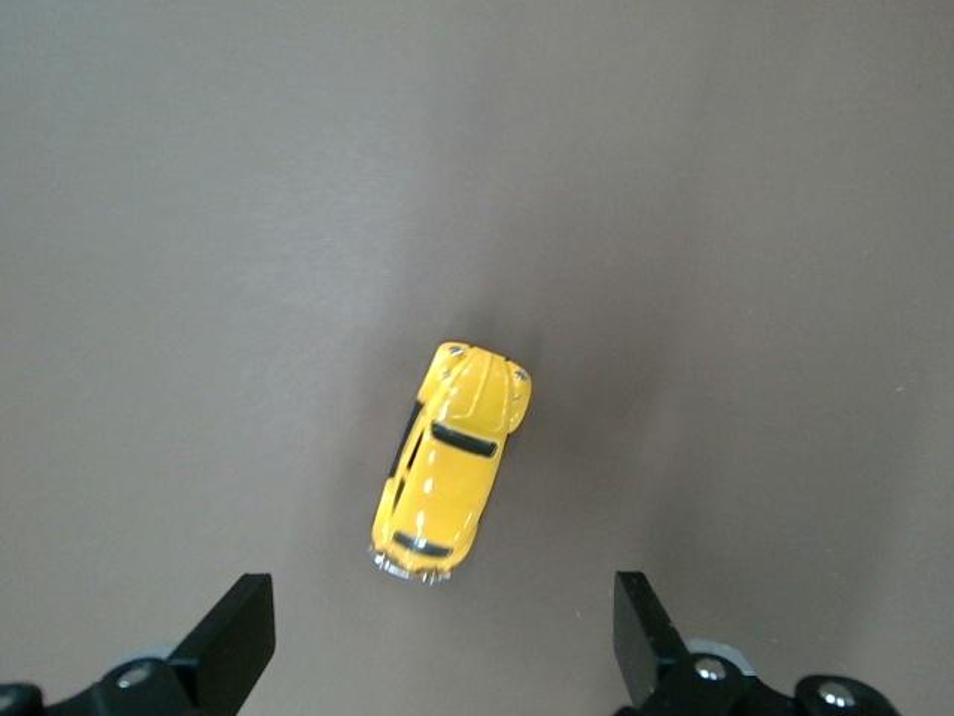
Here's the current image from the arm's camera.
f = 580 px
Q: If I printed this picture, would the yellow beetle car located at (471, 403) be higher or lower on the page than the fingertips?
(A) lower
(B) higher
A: (B) higher
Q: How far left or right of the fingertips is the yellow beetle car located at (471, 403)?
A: 6mm to the right
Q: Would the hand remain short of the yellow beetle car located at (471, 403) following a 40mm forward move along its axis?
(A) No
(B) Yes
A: (B) Yes
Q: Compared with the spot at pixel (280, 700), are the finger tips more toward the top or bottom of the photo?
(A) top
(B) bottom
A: (A) top
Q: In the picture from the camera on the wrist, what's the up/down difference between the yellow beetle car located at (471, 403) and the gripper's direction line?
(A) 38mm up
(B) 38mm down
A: (A) 38mm up
